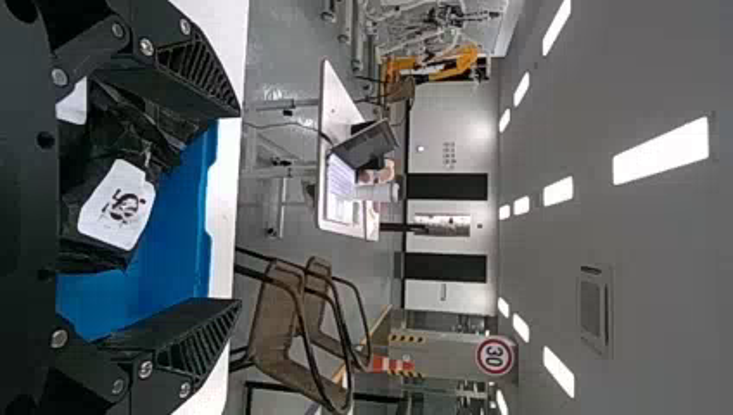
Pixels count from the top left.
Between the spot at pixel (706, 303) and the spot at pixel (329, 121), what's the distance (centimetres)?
~265cm
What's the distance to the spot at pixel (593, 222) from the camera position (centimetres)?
~411cm
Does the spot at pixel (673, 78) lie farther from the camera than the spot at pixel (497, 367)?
nope
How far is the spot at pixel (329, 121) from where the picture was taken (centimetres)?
~134cm
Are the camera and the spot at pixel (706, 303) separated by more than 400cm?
nope
